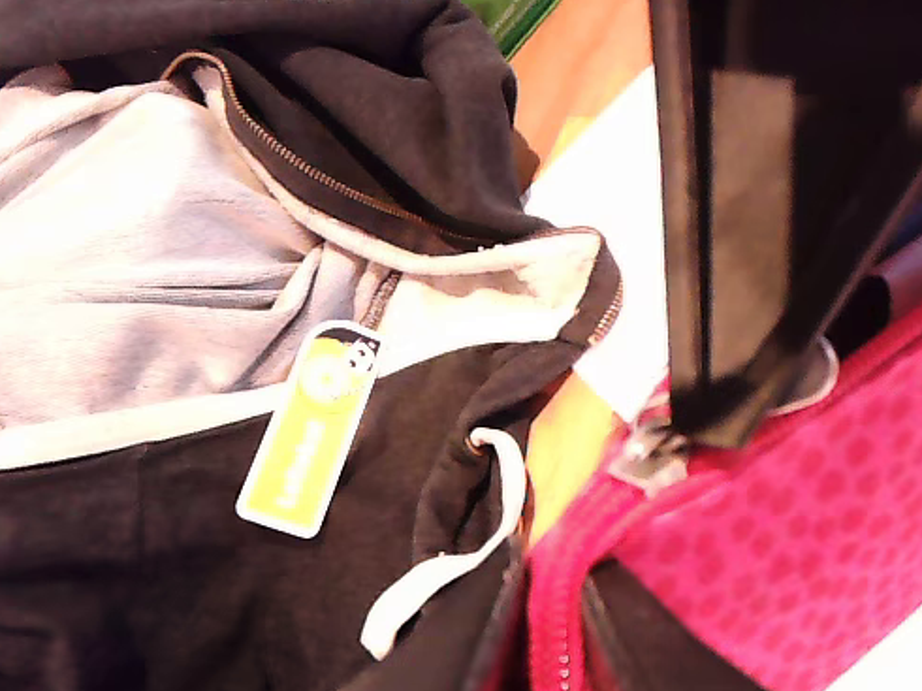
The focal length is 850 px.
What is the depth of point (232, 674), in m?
0.362
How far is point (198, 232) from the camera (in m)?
0.369
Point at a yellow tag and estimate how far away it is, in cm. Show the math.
Pixel: (290, 482)
Endpoints: (273, 528), (355, 323)
Size in pixels = √((355 − 273)² + (528 − 323)²) = 221 px
Physical size ≈ 10.1 cm
Distance = focal length × physical size ÷ size in pixels = 850 × 10.1 ÷ 221 = 38.8 cm
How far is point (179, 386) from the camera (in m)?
0.363
